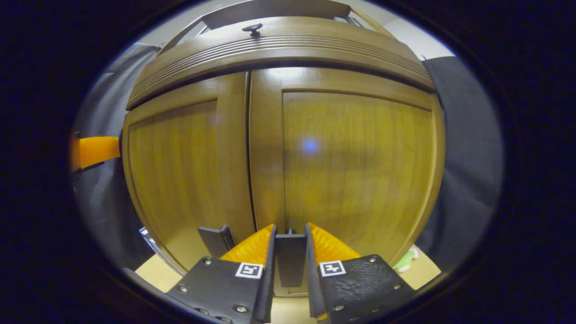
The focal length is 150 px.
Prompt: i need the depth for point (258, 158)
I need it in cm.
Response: approximately 12.9 cm

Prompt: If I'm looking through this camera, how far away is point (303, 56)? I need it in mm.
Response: approximately 105 mm

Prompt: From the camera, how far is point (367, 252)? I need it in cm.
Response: approximately 15.6 cm

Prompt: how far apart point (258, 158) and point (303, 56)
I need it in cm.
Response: approximately 12.7 cm

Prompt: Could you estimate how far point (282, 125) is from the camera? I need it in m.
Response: approximately 0.123 m

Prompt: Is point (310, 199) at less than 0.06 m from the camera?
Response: no

